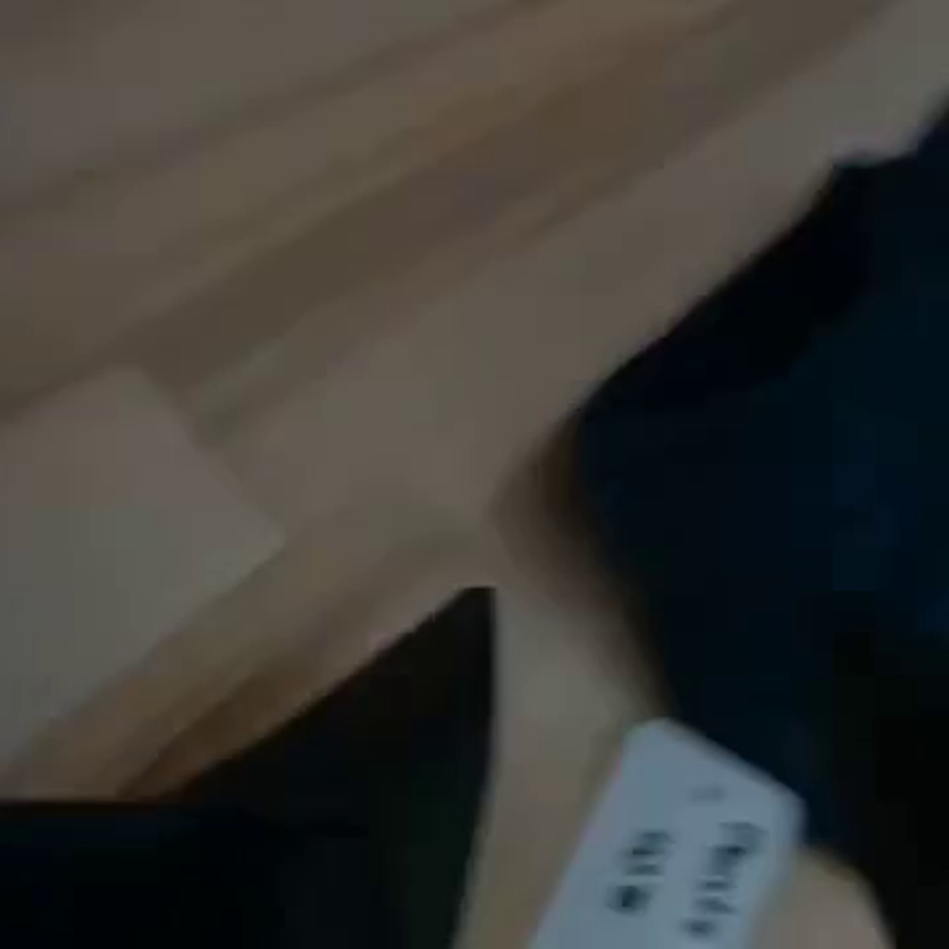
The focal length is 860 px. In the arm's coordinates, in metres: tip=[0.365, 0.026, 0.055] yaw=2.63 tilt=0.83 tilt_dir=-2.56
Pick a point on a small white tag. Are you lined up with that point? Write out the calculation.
Small white tag: at (691, 850)
Spot straight below the gripper: (510, 684)
Offset right in the image ≈ 0.037 m
Offset up in the image ≈ -0.029 m
Image right, in the arm's axes = (cos(yaw), sin(yaw)) = (cos(2.63), sin(2.63)) = (-0.872, 0.490)
Image up, in the arm's axes = (-sin(yaw), cos(yaw)) = (-0.490, -0.872)
Move = offset right * image right + offset up * image up = 0.037 * (-0.872, 0.490) + (-0.029) * (-0.490, -0.872) = (-0.018, 0.043) m
New position = tip + move = (0.365, 0.026) + (-0.018, 0.043) = (0.347, 0.069) m
Length of the move = sqrt((-0.018)^2 + 0.043^2) = 0.047 m
Lined up (within 0.02 m)? 0.047 >= 0.02, so no
